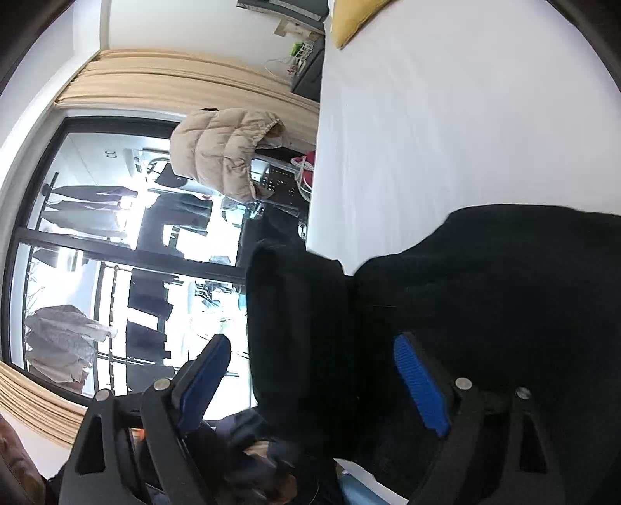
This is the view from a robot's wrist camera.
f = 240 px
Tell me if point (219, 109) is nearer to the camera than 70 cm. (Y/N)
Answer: N
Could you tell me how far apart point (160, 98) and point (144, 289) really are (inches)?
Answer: Somewhere around 70.6 in.
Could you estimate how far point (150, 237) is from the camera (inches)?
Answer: Roughly 76.7 in.
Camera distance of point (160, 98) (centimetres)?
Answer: Somewhere near 93.3 cm.
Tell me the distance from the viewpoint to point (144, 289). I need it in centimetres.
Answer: 200.2 cm from the camera.
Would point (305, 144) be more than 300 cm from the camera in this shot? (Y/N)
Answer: N
